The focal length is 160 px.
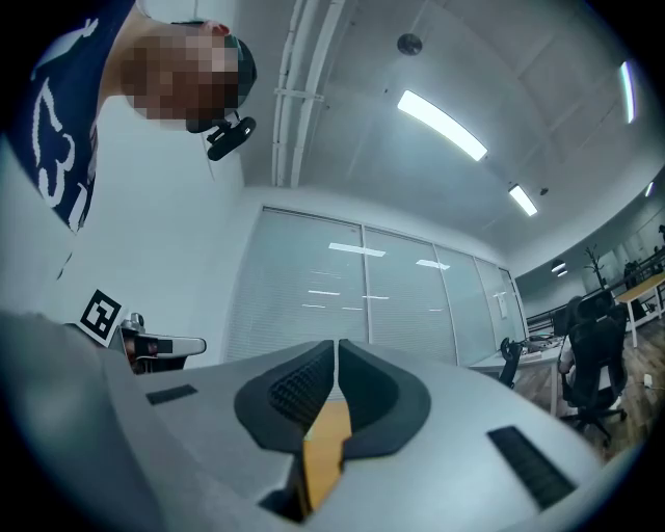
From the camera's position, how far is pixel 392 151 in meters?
1.900

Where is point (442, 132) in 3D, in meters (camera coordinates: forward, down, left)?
(1.052, -1.243, -1.016)

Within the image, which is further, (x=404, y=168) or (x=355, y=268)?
(x=404, y=168)

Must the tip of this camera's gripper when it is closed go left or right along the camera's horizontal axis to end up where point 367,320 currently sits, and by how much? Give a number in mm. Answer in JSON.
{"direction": "right", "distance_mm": 280}

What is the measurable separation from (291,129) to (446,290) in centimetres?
236.6

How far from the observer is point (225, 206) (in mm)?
1198

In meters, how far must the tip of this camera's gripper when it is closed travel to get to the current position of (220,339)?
1.214

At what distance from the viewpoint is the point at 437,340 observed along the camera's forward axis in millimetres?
1339

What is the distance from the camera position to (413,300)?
4.785ft

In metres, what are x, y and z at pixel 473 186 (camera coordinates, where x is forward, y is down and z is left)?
(2.109, -1.387, -2.487)

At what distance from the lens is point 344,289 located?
4.364 feet

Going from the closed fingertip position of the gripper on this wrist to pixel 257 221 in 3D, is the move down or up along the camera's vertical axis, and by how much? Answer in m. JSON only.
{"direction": "up", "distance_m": 0.450}

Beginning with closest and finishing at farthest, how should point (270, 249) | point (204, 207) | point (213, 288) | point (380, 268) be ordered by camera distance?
point (204, 207) < point (213, 288) < point (270, 249) < point (380, 268)

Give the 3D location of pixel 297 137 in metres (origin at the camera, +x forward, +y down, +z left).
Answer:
(1.159, -1.121, 0.330)

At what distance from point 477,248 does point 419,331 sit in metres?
2.231

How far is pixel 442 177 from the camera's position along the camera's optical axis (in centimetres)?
210.9

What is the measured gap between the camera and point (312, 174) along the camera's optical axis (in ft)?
6.043

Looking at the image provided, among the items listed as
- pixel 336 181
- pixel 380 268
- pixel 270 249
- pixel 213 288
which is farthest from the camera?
pixel 336 181

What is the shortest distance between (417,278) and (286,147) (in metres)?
1.883

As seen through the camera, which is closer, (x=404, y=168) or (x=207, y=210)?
(x=207, y=210)

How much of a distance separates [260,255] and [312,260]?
1.472 ft

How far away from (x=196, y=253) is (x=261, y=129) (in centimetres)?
147.1

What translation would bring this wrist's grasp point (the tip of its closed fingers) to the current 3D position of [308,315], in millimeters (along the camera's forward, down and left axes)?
(1055, 344, 198)

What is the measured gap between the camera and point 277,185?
1.600 m

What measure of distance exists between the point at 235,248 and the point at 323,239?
0.798m

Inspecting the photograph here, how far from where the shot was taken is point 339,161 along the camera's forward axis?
2.016 metres

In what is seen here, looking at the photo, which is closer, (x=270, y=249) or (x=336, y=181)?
(x=270, y=249)
